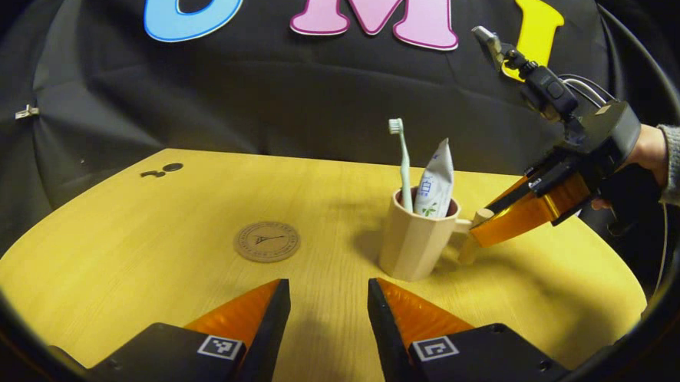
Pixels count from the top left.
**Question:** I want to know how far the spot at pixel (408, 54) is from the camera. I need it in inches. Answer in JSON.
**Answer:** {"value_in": 17.1}

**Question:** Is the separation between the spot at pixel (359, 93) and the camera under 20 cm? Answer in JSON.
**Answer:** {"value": false}

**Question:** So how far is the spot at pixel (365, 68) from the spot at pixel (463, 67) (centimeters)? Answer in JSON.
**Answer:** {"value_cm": 23.3}

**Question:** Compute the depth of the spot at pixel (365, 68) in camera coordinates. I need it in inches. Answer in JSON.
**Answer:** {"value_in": 18.1}

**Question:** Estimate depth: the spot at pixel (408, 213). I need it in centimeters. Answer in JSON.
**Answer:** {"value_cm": 22.6}

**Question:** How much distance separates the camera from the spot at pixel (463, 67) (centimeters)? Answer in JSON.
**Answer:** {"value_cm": 44.5}

